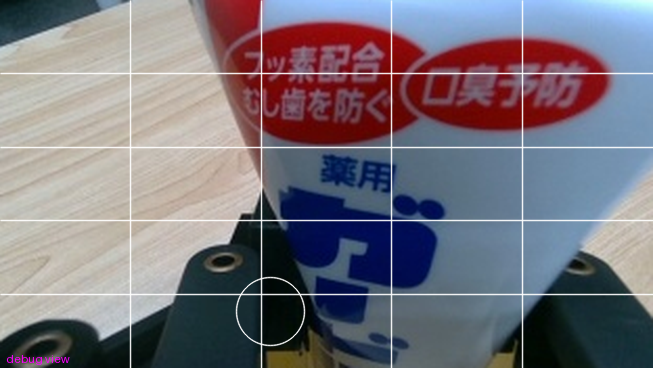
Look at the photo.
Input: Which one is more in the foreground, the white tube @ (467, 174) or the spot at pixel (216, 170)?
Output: the white tube @ (467, 174)
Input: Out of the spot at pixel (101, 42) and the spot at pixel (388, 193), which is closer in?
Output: the spot at pixel (388, 193)
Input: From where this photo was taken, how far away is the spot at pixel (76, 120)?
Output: about 0.263 metres
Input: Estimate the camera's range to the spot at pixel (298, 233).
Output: about 0.065 metres
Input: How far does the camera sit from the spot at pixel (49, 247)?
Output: about 0.219 metres
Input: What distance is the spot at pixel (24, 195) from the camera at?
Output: about 0.235 metres
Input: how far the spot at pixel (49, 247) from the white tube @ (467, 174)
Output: about 0.227 metres
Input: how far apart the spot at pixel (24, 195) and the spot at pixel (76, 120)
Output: about 0.053 metres
